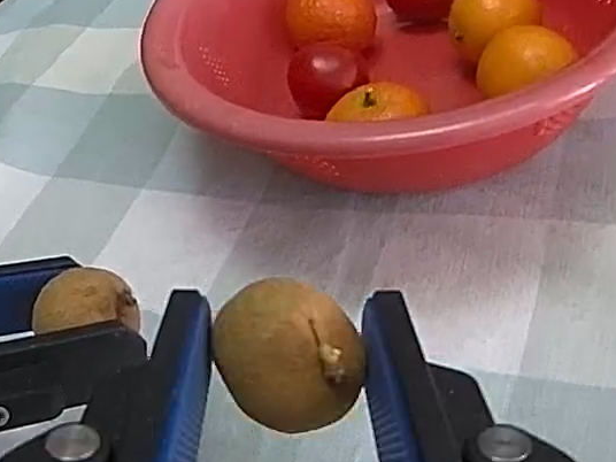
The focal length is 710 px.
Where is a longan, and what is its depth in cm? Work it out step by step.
Pixel: (286, 354)
Edges: (247, 285), (331, 424)
Size in pixels = sqrt((331 - 247)**2 + (424 - 285)**2) = 162 px
Real size ~ 2.7 cm
Depth = focal length * real size / size in pixels = 710 * 2.7 / 162 = 11.8 cm
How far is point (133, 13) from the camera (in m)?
0.40
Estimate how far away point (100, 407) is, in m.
0.09
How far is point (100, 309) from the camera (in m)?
0.16
